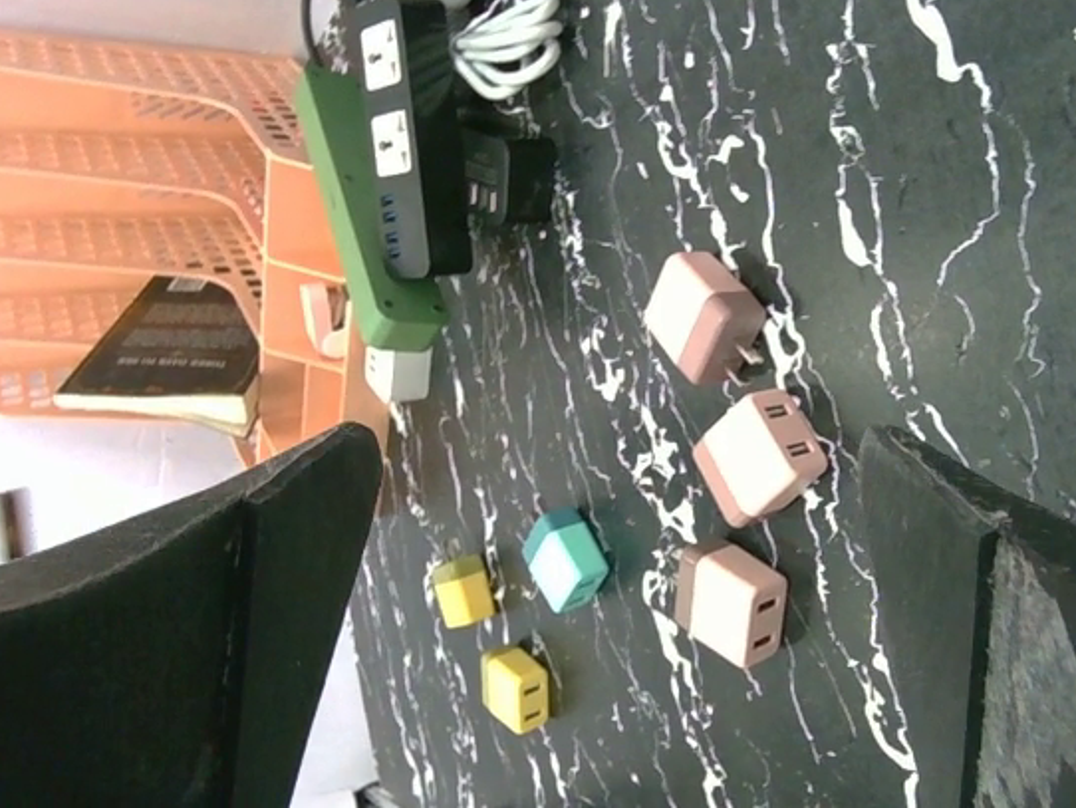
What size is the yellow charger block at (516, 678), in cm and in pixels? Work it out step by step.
Real size ≈ 5.2 cm
Endpoints: (516, 646), (516, 731)
Size in pixels = 731 − 646 = 85 px
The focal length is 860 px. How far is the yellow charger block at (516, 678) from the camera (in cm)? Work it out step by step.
Depth = focal length × real size ÷ size in pixels = 860 × 5.2 ÷ 85 = 52.6 cm
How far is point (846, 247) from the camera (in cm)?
33.1
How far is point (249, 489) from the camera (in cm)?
10.8
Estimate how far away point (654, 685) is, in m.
0.465
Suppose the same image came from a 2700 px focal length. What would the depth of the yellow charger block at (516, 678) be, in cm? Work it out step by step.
Depth = focal length × real size ÷ size in pixels = 2700 × 5.2 ÷ 85 = 165.2 cm
